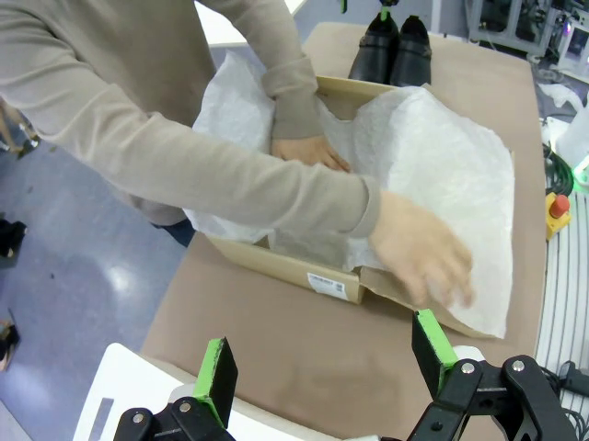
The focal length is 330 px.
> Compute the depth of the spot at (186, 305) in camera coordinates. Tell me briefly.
It's 20.2 inches away.
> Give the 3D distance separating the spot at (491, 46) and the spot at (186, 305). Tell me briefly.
Around 122.0 inches.
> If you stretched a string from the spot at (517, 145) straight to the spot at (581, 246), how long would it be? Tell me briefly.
The distance is about 11.2 inches.
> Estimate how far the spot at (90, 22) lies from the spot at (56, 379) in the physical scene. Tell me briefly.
71.6 inches
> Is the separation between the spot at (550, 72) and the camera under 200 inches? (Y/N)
Y
